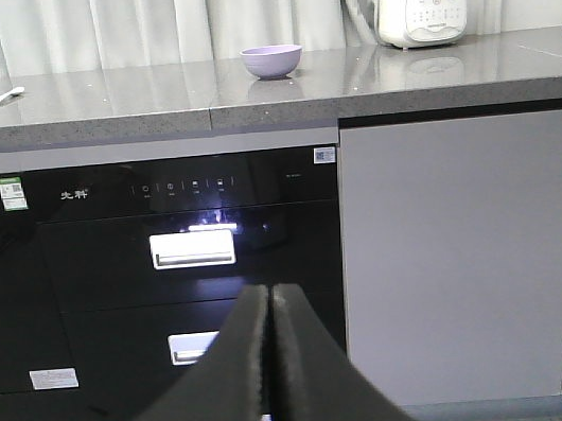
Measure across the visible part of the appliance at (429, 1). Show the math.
Physical size ~ 22.9 cm
Opposite edges: (376, 1), (467, 1)
Size in pixels = 467 - 376 = 91 px
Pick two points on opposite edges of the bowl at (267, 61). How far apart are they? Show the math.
Physical size ~ 11.4 cm
Opposite edges: (245, 64), (299, 59)
Size in pixels = sqrt((299 - 245)**2 + (64 - 59)**2) = 54 px
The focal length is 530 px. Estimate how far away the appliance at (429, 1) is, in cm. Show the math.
Depth = focal length * physical size / size in pixels = 530 * 22.9 / 91 = 133.4 cm
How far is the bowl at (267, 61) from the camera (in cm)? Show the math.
Depth = focal length * physical size / size in pixels = 530 * 11.4 / 54 = 111.9 cm
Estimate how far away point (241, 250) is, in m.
1.053
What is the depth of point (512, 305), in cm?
109.2
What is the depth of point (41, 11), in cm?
150.2
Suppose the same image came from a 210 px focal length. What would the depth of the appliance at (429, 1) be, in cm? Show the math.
Depth = focal length * physical size / size in pixels = 210 * 22.9 / 91 = 52.8 cm
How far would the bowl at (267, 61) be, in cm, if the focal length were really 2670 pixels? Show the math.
Depth = focal length * physical size / size in pixels = 2670 * 11.4 / 54 = 563.7 cm
